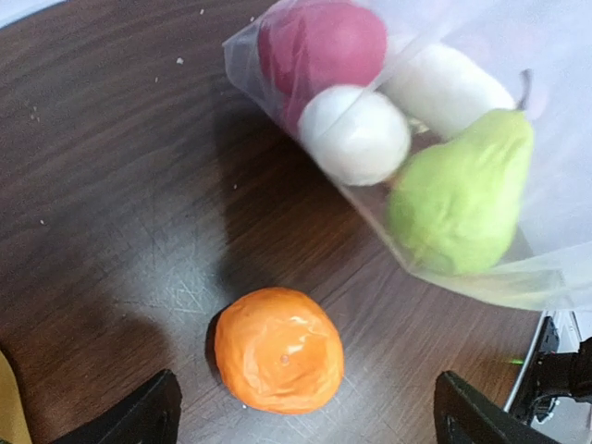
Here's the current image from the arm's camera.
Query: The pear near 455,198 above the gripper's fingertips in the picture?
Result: Yes
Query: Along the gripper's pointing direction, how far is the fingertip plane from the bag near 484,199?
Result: About 4.8 cm
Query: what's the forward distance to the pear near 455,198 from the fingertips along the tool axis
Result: About 5.3 cm
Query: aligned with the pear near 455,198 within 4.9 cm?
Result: No
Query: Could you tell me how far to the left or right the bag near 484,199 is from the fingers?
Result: Right by 7.4 cm
